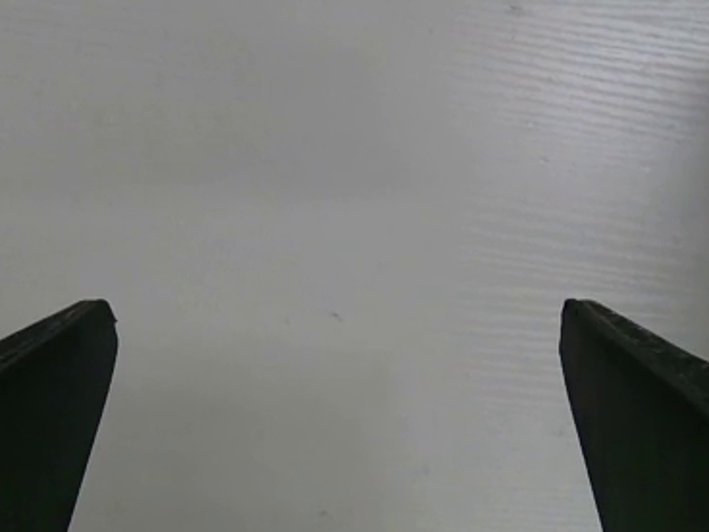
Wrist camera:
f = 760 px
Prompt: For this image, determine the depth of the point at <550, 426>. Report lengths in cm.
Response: 27.2

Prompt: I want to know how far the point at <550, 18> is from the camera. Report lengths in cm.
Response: 26.3

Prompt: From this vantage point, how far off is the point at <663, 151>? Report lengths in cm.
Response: 26.5

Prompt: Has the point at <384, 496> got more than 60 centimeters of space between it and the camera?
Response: No

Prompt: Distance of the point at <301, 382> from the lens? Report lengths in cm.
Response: 27.3

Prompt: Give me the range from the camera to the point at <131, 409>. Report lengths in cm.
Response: 27.5

